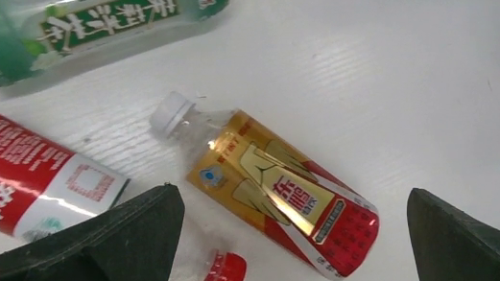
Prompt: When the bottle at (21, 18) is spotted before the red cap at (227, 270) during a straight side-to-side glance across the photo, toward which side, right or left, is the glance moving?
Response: right

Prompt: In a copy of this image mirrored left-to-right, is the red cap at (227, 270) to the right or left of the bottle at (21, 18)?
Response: left

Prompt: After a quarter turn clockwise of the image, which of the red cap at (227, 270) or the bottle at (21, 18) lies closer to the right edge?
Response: the bottle

